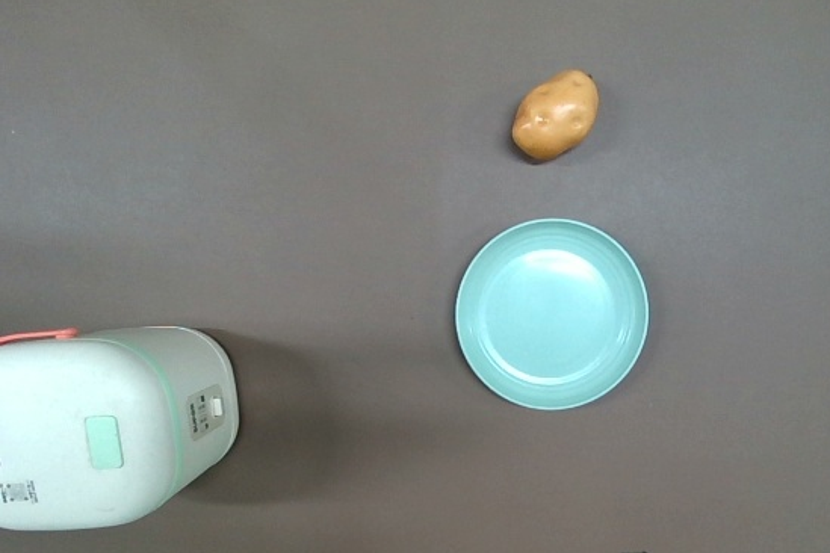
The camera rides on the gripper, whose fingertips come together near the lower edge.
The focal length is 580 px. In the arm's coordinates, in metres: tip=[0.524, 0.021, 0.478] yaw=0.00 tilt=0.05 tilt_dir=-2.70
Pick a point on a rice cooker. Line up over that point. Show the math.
Rice cooker: pixel (106, 432)
Going straight down, the gripper lands at: (504, 332)
Error right in the picture ≈ -0.321 m
Error up in the picture ≈ -0.055 m
Picture right, in the arm's axes = (cos(yaw), sin(yaw)) = (cos(0.00), sin(0.00)) = (1.000, 0.000)
Picture up, in the arm's axes = (-sin(yaw), cos(yaw)) = (0.000, 1.000)
Move = error right * picture right + error up * picture up = -0.321 * (1.000, 0.000) + (-0.055) * (0.000, 1.000) = (-0.321, -0.055) m
Target = tip + move = (0.524, 0.021) + (-0.321, -0.055) = (0.203, -0.034) m
Distance to move = sqrt((-0.321)^2 + (-0.055)^2) = 0.326 m
Lined up before the move (within 0.02 m)? 0.326 >= 0.02, so no
